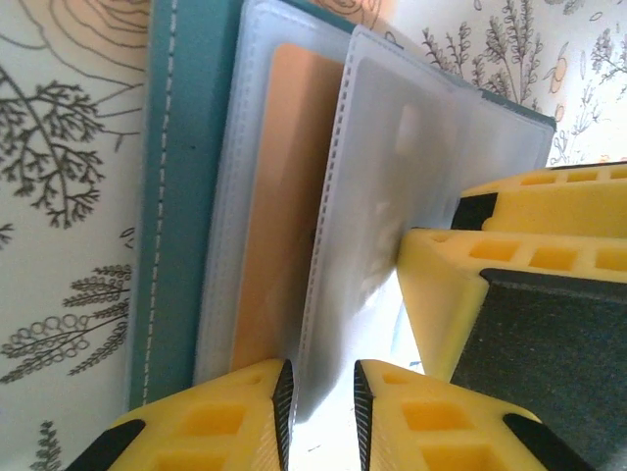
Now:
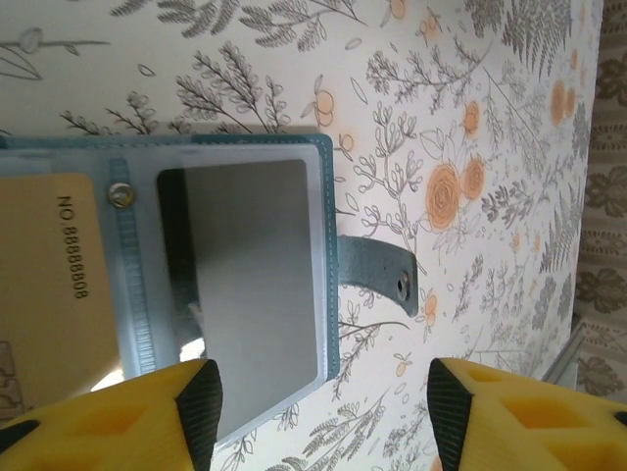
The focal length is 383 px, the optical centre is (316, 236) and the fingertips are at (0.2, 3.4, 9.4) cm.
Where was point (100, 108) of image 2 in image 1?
[444, 31]
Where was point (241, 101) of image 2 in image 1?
[516, 52]
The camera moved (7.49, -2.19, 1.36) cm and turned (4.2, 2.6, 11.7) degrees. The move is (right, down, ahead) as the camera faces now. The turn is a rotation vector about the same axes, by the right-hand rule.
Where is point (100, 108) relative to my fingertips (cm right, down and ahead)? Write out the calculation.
Same point in image 1: (444, 31)
Lens distortion: small
Without the rotation = (444, 31) rotated by (-4.2, -2.6, -11.7) degrees = (382, 49)
Shift in x = 382 - 100 = 282 px
Pixels from centre = 382 - 316 = 66 px
Depth = (focal length × move right - pixels from centre × move ahead) / shift = (383 × 7.49 - 66 × 1.36) / 282 = (2868.67 - 89.76) / 282 = 2778.91 / 282 = 9.9 cm
Right of the camera = (x - centre x) × depth / focal length = (100 - 316) × 9.9 / 383 = -5.6 cm
Down from the camera = (y - centre y) × depth / focal length = (108 - 236) × 9.9 / 383 = -3.3 cm
From the fingertips = (right, down, depth) - fingertips = (-5.6, -3.3, 9.9) - (0.2, 3.4, 9.4) = (-5.8, -6.7, 0.5) cm
If I closed now, would that point be between the fingertips? no
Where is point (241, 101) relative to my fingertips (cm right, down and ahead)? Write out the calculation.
Same point in image 1: (516, 52)
Lens distortion: small
Without the rotation = (516, 52) rotated by (-4.2, -2.6, -11.7) degrees = (452, 56)
Shift in x = 452 - 241 = 211 px
Pixels from centre = 452 - 316 = 136 px
Depth = (focal length × move right - pixels from centre × move ahead) / shift = (383 × 7.49 - 136 × 1.36) / 211 = (2868.67 - 184.96) / 211 = 2683.71 / 211 = 12.7 cm
Right of the camera = (x - centre x) × depth / focal length = (241 - 316) × 12.7 / 383 = -2.5 cm
Down from the camera = (y - centre y) × depth / focal length = (101 - 236) × 12.7 / 383 = -4.5 cm
From the fingertips = (right, down, depth) - fingertips = (-2.5, -4.5, 12.7) - (0.2, 3.4, 9.4) = (-2.7, -7.9, 3.3) cm
If I closed now, would that point be between the fingertips? no
